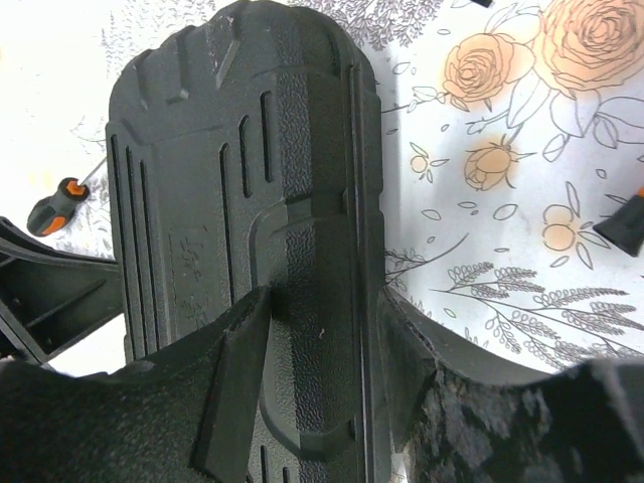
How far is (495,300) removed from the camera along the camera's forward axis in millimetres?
164

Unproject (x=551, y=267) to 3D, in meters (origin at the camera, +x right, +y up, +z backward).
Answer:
(0.087, -0.008, -0.150)

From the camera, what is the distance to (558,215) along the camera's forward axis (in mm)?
147

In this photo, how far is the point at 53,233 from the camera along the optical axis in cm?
42.9

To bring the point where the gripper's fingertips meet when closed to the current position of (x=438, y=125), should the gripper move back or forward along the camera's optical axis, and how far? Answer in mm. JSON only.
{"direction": "forward", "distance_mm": 20}

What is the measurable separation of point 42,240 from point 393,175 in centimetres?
44.6

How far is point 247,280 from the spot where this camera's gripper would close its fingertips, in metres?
0.03

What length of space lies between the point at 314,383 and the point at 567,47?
0.492 ft

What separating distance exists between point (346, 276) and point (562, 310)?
85 mm

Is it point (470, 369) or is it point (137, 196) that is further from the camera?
point (137, 196)

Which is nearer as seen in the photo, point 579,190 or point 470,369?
point 470,369

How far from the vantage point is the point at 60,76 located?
14.86 inches

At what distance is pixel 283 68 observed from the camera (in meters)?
0.14

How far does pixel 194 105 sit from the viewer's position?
0.17 meters

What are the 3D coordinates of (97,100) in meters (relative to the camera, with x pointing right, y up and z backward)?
(-0.199, 0.127, -0.340)

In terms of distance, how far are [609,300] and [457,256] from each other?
0.185ft

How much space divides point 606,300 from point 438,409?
106 millimetres

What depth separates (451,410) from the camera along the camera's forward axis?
6.5cm

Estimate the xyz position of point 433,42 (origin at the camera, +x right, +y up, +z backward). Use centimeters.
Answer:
(4.6, 8.7, -16.7)

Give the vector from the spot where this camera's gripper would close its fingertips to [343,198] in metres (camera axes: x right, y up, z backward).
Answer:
(0.007, 0.036, 0.007)

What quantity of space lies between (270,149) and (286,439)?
0.11 m

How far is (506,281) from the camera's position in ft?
0.53

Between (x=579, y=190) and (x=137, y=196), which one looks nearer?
(x=579, y=190)

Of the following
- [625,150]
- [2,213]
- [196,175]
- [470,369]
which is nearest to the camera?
[470,369]

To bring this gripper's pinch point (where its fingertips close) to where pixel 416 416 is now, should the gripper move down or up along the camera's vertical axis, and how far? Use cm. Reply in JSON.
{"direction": "down", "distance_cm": 2.0}

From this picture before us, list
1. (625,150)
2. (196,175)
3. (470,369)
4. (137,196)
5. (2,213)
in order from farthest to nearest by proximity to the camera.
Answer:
1. (2,213)
2. (137,196)
3. (196,175)
4. (625,150)
5. (470,369)

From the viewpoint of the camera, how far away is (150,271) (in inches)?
7.86
